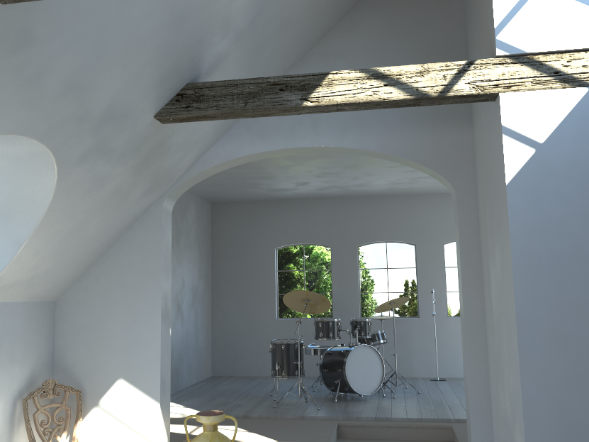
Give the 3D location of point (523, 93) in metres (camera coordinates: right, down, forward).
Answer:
(1.46, -0.81, 4.04)

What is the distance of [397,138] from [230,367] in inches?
251

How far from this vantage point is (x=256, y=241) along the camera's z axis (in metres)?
10.8

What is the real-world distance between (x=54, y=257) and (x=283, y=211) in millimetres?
6036

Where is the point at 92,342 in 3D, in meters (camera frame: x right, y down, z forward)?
(-1.81, 1.09, 5.61)

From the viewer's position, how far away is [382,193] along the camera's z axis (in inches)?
405

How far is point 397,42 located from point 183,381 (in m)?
5.91

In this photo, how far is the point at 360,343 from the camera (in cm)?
877

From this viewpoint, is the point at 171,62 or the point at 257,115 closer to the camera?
the point at 171,62

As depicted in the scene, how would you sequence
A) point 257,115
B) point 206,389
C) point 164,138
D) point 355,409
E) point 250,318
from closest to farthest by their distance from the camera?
point 257,115, point 164,138, point 355,409, point 206,389, point 250,318

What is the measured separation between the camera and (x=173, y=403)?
7.93 m

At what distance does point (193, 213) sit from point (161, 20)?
6.48 metres

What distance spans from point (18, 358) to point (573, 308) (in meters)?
4.17

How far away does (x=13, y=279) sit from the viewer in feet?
15.6

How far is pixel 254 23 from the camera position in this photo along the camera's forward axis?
4.47m

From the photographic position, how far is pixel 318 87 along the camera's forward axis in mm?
4268

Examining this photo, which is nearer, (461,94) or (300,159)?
(461,94)

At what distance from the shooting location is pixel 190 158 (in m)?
5.49

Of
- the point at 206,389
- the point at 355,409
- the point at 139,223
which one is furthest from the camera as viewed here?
the point at 206,389

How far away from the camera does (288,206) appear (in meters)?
10.8

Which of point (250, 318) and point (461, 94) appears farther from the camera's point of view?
point (250, 318)

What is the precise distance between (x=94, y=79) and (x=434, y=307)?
751cm

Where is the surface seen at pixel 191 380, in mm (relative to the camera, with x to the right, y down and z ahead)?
(-1561, 2418, 9568)
